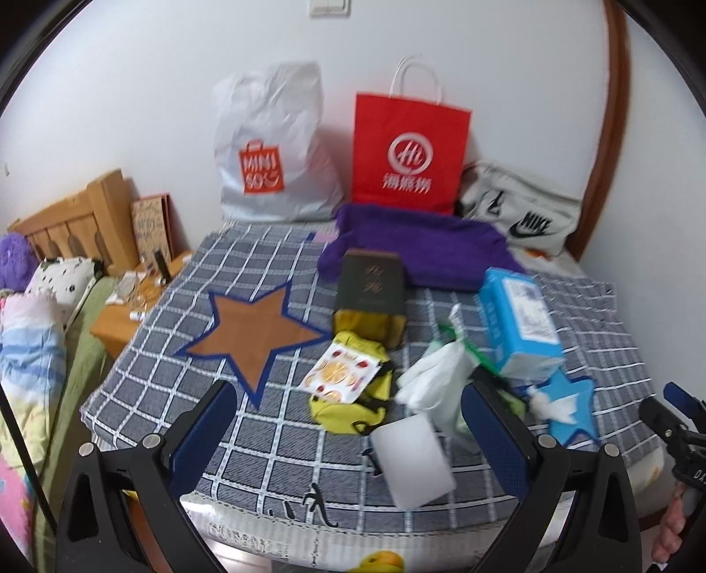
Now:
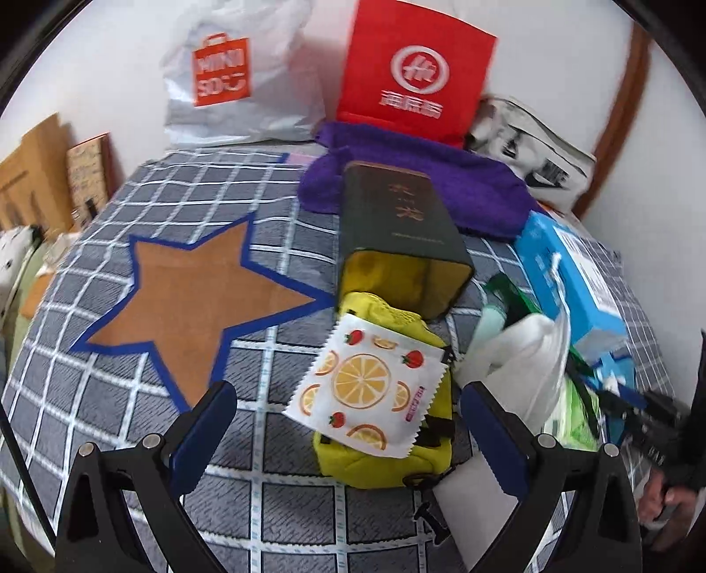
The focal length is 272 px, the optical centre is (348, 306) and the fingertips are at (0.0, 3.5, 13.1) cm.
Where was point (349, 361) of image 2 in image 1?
[331, 364]
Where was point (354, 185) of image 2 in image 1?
[345, 269]
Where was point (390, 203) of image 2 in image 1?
[363, 281]
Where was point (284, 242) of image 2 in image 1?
[308, 301]
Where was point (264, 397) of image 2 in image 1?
[290, 383]
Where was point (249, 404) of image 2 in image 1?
[281, 386]
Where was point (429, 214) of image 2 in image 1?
[387, 286]
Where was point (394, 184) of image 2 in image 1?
[370, 266]
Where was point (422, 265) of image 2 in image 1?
[384, 317]
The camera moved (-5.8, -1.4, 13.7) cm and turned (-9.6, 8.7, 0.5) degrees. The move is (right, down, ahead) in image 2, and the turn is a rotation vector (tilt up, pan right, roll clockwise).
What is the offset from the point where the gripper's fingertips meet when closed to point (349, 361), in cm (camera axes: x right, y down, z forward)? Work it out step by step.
Match in image 1: (331, 364)
Lens distortion: small
With the camera's turn undone = (331, 364) rotated by (9.6, -8.7, -0.5) degrees = (290, 319)
Disparity in x = 290 − 349 = -59 px
Pixels from centre = 290 − 348 = -58 px
Depth = (focal length × move right − pixels from centre × move ahead) ÷ disparity = (272 × (-5.8) − (-58) × 13.7) ÷ (-59) = (-1577.6 − (-794.6)) ÷ (-59) = -783 ÷ (-59) = 13.3 cm
Right of the camera = (x − centre x) × depth ÷ focal length = (349 − 348) × 13.3 ÷ 272 = 0.0 cm
Down from the camera = (y − centre y) × depth ÷ focal length = (361 − 306) × 13.3 ÷ 272 = 2.7 cm
From the fingertips = (right, down, depth) − fingertips = (0.0, 2.7, 13.3) − (0.0, 3.5, 13.1) = (0.0, -0.8, 0.2) cm
If I closed now, would that point be between the fingertips? yes
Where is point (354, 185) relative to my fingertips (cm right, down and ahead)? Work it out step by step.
Match in image 1: (345, 269)
Lens distortion: small
With the camera's turn undone = (345, 269) rotated by (9.6, -8.7, -0.5) degrees = (302, 220)
Disparity in x = 302 − 354 = -52 px
Pixels from centre = 302 − 348 = -46 px
Depth = (focal length × move right − pixels from centre × move ahead) ÷ disparity = (272 × (-5.8) − (-46) × 13.7) ÷ (-52) = (-1577.6 − (-630.2)) ÷ (-52) = -947.4 ÷ (-52) = 18.2 cm
Right of the camera ≈ 0.4 cm
Down from the camera ≈ -8.7 cm
From the fingertips = (right, down, depth) − fingertips = (0.4, -8.7, 18.2) − (0.0, 3.5, 13.1) = (0.4, -12.2, 5.1) cm
If I closed now, would that point be between the fingertips? no
